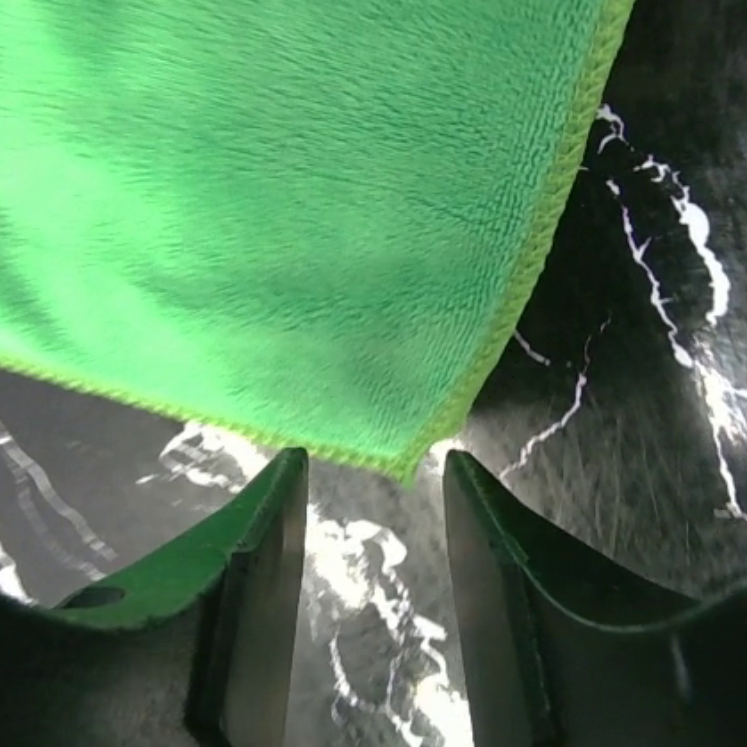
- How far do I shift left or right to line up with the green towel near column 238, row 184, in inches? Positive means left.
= 1
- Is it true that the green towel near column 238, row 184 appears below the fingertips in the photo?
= no
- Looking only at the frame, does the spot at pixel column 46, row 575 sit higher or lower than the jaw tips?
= lower
